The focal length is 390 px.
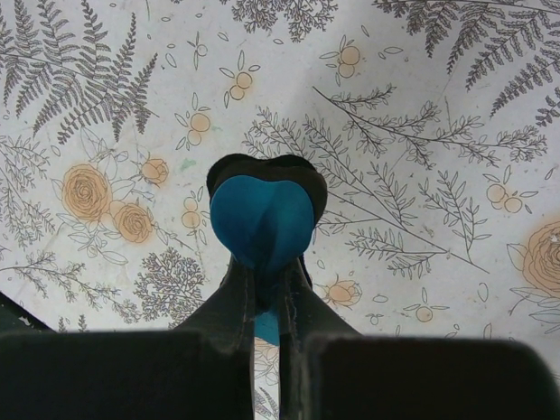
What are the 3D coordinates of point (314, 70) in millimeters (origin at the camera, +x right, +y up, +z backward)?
(19, 77, -217)

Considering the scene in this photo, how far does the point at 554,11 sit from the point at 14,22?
1.034ft

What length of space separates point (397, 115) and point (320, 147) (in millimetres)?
45

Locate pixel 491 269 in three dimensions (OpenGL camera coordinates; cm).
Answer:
(11.4, -3.2, -21.2)

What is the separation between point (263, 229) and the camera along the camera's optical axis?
0.114 meters

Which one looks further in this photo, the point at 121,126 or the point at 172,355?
the point at 121,126

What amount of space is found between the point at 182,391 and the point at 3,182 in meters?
0.318

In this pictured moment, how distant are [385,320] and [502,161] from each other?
10.8 centimetres

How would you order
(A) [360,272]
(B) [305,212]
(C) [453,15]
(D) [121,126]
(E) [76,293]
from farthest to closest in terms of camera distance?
1. (E) [76,293]
2. (D) [121,126]
3. (A) [360,272]
4. (C) [453,15]
5. (B) [305,212]

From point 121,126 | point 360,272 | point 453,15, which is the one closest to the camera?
point 453,15

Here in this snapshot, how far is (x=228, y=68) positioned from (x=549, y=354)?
0.785ft

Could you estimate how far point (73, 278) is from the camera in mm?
280

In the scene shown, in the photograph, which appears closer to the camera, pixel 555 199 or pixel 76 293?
pixel 555 199

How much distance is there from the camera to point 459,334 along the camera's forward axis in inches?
8.75

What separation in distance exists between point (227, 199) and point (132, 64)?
173mm

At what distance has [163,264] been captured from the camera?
0.260 m

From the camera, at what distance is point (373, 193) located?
22.0 cm

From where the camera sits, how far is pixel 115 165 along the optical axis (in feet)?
0.840

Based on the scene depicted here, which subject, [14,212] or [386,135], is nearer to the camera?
[386,135]

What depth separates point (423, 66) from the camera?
0.203 m

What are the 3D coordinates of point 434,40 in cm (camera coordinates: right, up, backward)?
(7.8, 8.6, -20.0)

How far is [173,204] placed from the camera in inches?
9.87

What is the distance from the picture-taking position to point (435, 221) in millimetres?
215
